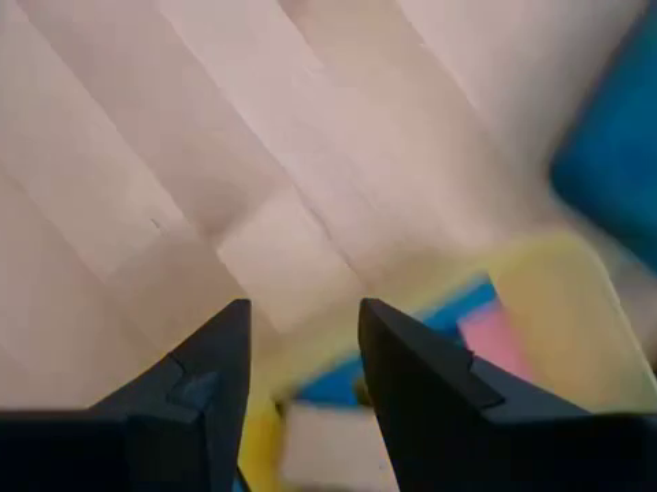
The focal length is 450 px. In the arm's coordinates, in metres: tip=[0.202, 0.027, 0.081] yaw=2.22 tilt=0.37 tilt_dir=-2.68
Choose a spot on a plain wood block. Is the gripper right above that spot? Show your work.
Plain wood block: at (284, 260)
Spot straight below the gripper: (276, 284)
Error right in the image ≈ 0.003 m
Error up in the image ≈ 0.011 m
Image right, in the arm's axes = (cos(yaw), sin(yaw)) = (cos(2.22), sin(2.22)) = (-0.605, 0.797)
Image up, in the arm's axes = (-sin(yaw), cos(yaw)) = (-0.797, -0.605)
Move = error right × image right + error up × image up = 0.003 × (-0.605, 0.797) + 0.011 × (-0.797, -0.605) = (-0.011, -0.004) m
Goal = tip + move = (0.202, 0.027) + (-0.011, -0.004) = (0.191, 0.023) m
Length of the move = √((-0.011)² + (-0.004)²) = 0.012 m
Lined up (within 0.02 m)? 0.012 < 0.02, so yes
